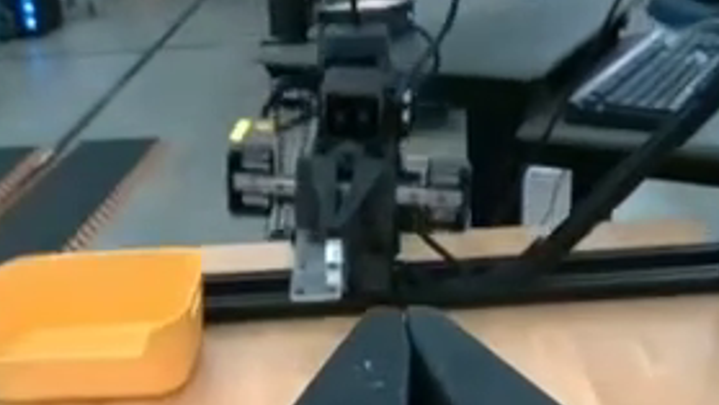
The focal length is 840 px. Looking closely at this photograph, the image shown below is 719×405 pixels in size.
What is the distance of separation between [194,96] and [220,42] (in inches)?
47.88

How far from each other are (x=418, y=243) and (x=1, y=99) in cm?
464.8

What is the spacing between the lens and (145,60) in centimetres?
556.3

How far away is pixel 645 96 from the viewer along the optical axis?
1086 mm

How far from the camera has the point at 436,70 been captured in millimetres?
1120

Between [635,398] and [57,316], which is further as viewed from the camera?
[57,316]

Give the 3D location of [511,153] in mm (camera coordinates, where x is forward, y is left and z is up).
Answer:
(1122, -202, 65)

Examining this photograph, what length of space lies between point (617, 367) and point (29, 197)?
321.4cm

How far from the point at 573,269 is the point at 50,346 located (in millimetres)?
517

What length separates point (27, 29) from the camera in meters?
6.028

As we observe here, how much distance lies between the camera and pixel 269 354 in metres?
0.762

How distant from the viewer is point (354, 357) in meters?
0.087

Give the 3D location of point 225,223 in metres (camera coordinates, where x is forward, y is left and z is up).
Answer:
(3.112, 0.503, -0.077)

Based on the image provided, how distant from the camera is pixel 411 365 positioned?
0.283 feet

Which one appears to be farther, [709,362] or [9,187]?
[9,187]

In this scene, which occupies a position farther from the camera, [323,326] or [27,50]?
[27,50]

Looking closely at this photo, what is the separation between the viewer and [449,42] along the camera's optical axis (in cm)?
124.5

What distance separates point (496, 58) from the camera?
115.5cm

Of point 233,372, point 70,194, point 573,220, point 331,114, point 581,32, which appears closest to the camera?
point 331,114

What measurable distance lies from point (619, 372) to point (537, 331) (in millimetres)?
90

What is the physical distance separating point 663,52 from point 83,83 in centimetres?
445.2

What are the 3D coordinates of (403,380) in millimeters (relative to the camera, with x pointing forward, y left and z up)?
(82, -4, -17)

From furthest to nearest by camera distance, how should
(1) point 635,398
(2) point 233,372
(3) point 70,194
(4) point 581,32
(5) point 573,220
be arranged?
(3) point 70,194 > (4) point 581,32 > (5) point 573,220 > (2) point 233,372 > (1) point 635,398
